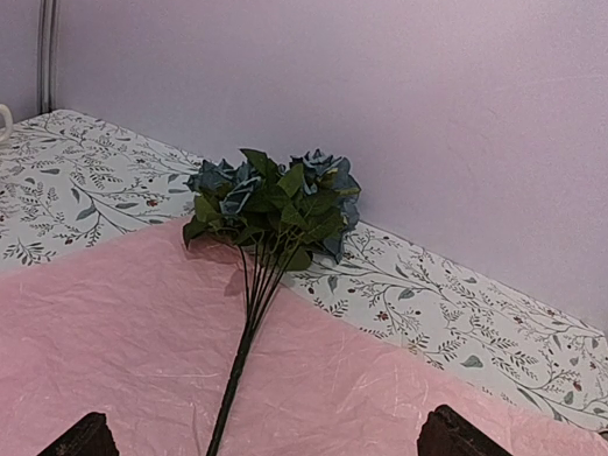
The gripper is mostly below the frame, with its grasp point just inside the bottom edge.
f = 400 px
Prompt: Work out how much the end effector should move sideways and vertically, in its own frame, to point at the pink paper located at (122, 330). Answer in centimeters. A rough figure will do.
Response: 12cm to the left; 13cm down

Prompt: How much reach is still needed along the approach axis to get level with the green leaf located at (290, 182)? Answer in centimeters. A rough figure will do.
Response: 36cm

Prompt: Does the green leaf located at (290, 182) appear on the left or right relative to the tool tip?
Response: right

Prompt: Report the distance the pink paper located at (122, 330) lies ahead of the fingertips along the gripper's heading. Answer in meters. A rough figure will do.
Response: 0.20m

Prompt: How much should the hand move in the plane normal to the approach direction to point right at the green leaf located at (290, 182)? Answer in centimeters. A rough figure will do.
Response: 3cm to the right; 5cm down

